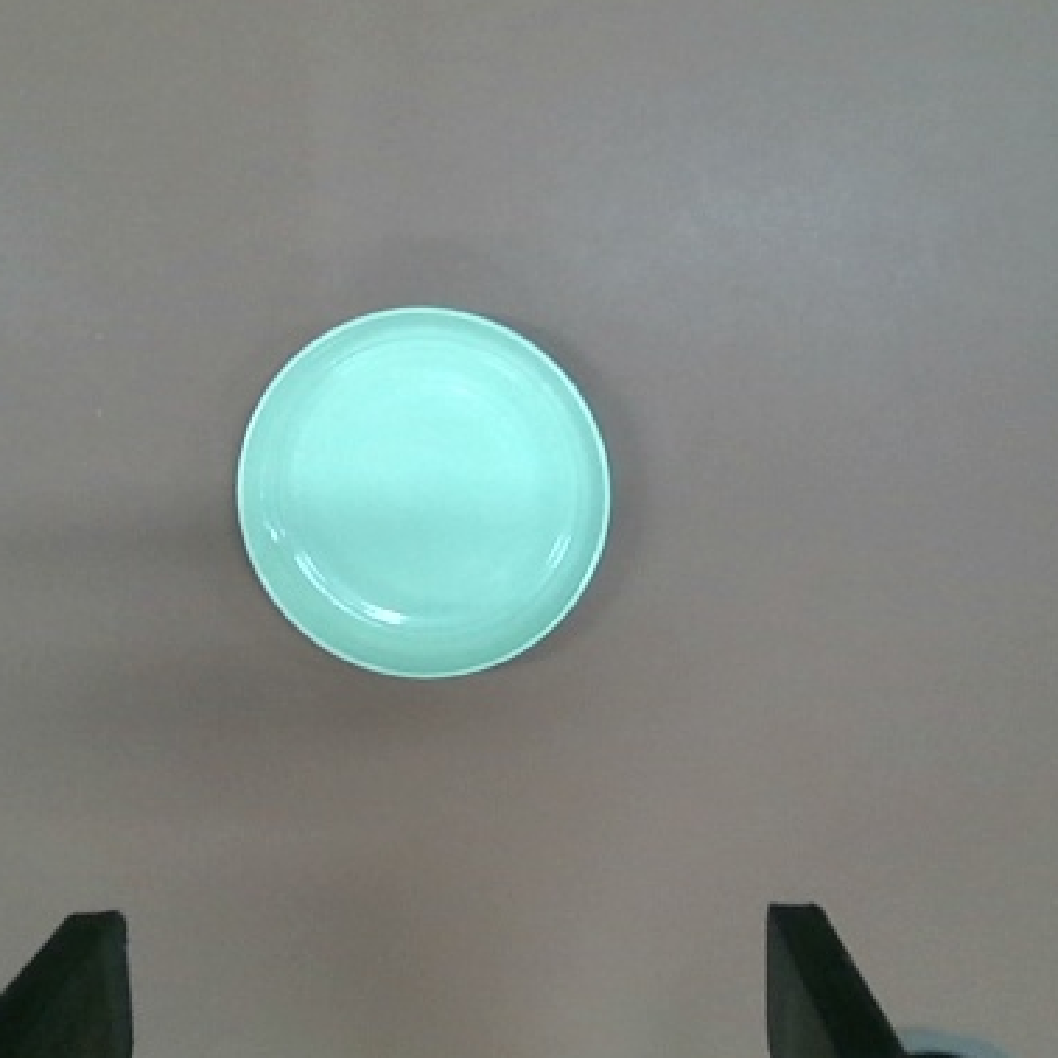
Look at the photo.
i wonder if the mint plate is wider than 9 centimeters
Answer yes or no. Yes.
Could you estimate how far the mint plate is from the camera? Answer in a sentence. Relative to the camera, the mint plate sits at a depth of 59.5 centimeters.
